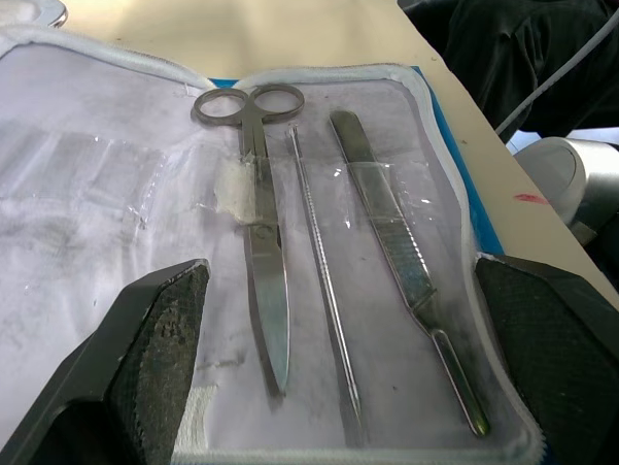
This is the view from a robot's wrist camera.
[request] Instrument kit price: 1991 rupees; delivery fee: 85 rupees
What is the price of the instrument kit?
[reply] The instrument kit costs 1991 rupees.
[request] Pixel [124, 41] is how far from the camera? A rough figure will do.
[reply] 8 inches
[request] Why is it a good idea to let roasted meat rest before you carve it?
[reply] Resting helps the meat hold on to its juices, so less runs out when it is cut.
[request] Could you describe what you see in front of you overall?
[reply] An open, pale fabric pouch with clear plastic bands lies on a cream-coloured table, holding scissors, a thin pointed rod and a flat-handled tool side by side. My two dark gripper fingers frame it at the left and right. Dark fabric and a light-coloured rounded object are visible beyond the table's edge at the upper right.
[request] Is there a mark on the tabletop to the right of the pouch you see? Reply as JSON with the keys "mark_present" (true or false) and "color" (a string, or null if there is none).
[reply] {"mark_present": true, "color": "red"}
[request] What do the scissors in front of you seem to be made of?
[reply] Shiny silvery metal
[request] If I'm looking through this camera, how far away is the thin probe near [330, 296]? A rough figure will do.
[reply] 4 inches
